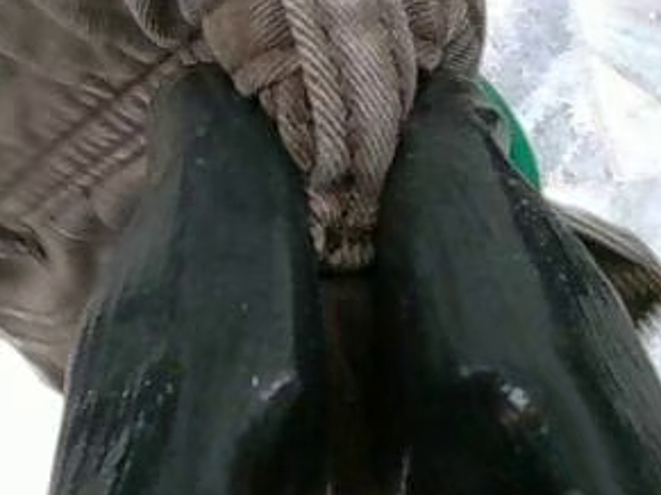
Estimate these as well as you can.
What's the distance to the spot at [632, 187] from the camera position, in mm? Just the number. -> 856
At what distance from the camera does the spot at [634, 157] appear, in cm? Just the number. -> 86.6
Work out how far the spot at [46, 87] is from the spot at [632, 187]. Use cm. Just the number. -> 81.0
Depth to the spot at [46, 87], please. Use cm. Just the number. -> 10.8
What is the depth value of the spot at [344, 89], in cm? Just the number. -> 7.2
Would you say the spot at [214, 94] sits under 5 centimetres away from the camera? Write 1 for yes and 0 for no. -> 0
